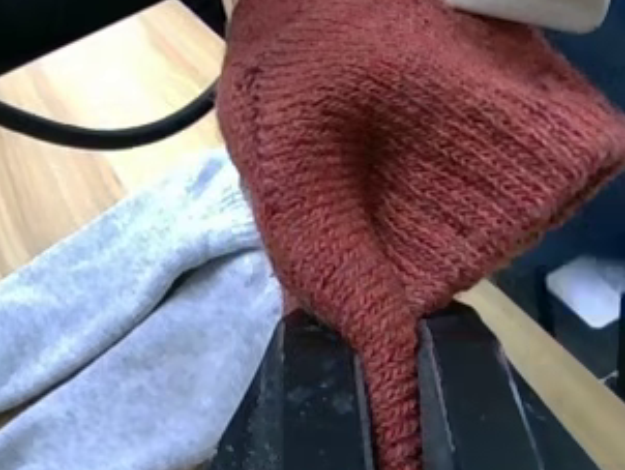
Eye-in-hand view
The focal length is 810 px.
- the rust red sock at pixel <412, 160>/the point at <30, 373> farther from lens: The point at <30, 373>.
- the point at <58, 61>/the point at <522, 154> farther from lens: The point at <58, 61>.
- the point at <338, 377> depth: 7.3 cm.
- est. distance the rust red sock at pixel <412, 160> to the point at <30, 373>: 28.2 cm.
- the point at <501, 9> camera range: 9.4 cm.
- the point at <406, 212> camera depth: 8.6 cm.
